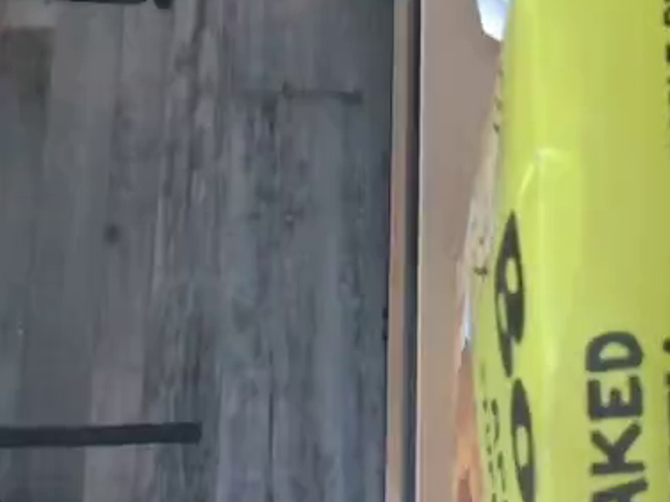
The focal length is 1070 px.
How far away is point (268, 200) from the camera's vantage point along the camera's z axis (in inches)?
42.53

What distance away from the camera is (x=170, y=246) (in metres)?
1.066

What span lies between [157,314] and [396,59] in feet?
1.124

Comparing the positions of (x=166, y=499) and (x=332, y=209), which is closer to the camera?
(x=166, y=499)

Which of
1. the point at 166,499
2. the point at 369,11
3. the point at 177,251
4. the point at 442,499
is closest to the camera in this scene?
the point at 442,499

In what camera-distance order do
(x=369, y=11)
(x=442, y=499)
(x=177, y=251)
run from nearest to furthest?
(x=442, y=499) < (x=177, y=251) < (x=369, y=11)

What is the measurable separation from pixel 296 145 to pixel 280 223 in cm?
8.6

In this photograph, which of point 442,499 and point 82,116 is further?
point 82,116

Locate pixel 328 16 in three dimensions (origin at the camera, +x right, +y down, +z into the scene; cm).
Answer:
(-0.6, -24.5, 115.1)

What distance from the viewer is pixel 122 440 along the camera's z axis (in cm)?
100.1

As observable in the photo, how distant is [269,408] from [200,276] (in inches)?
5.83

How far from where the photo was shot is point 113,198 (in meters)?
1.086

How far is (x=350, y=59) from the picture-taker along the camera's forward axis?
1.133 m

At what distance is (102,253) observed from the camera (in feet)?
3.497

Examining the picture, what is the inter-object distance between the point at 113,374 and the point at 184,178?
0.681 feet

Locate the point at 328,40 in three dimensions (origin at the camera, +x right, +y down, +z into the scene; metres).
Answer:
(-0.006, -0.220, 1.142)

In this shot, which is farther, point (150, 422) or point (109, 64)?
point (109, 64)

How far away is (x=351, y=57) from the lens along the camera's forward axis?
1.134 meters

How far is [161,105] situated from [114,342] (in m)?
0.250

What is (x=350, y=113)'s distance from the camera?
3.648 ft

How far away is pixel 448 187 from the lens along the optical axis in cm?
29.6

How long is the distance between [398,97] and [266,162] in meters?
0.152

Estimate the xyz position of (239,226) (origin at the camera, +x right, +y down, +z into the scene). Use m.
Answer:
(-0.093, -0.023, 1.071)
